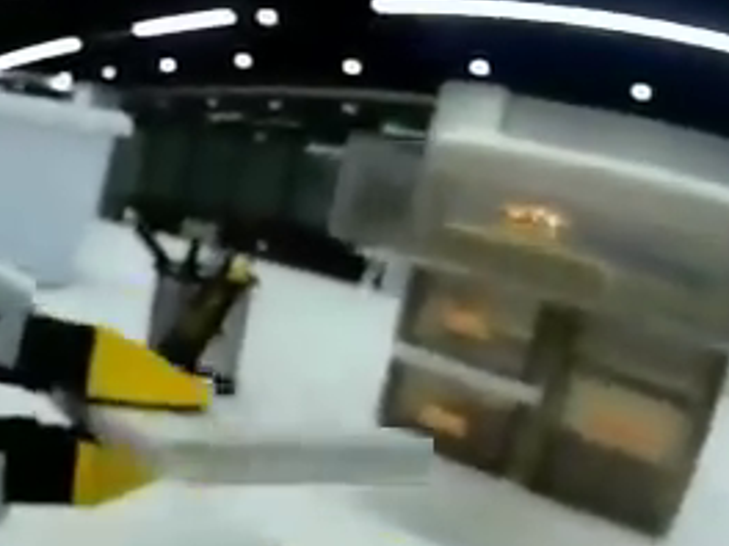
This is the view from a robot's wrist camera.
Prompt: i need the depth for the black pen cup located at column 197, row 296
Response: Approximately 42.5 cm.

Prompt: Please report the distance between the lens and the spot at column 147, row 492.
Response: Approximately 28.0 cm.

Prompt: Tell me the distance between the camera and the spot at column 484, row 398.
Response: Approximately 37.9 cm.

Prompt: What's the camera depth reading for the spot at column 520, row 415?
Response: Approximately 36.6 cm.

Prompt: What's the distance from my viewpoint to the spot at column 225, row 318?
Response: Approximately 44.1 cm.

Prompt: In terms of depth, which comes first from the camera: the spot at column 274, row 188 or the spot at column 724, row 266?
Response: The spot at column 724, row 266.

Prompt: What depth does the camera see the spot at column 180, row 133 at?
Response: Approximately 586.6 cm.

